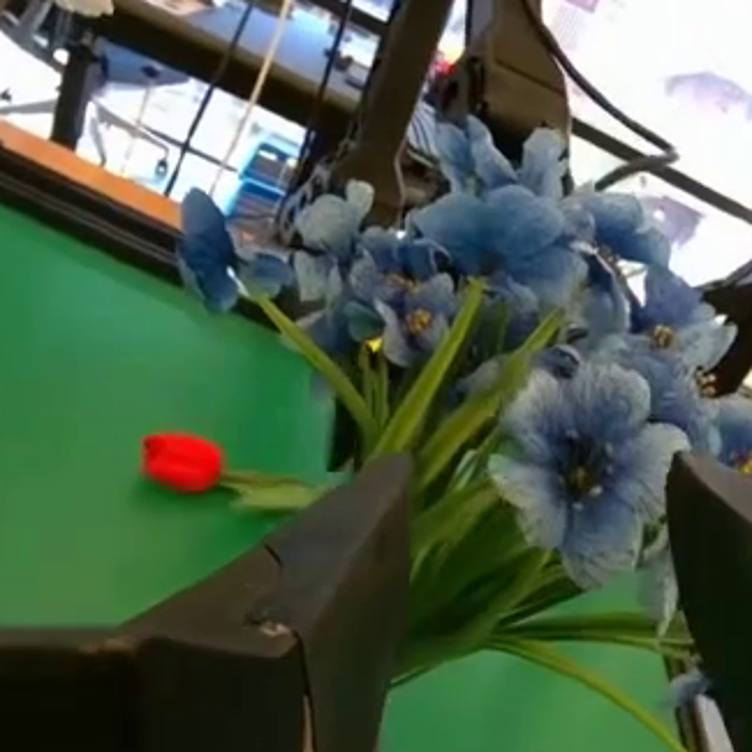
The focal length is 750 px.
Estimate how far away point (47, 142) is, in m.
0.768
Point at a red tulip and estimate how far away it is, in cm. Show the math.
Pixel: (181, 456)
Edge pixels: (144, 462), (223, 462)
Size in pixels = 223 - 144 = 79 px
Real size ~ 4.9 cm
Depth = focal length * real size / size in pixels = 750 * 4.9 / 79 = 46.5 cm
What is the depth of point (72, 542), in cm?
40.8
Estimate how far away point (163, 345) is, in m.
0.606
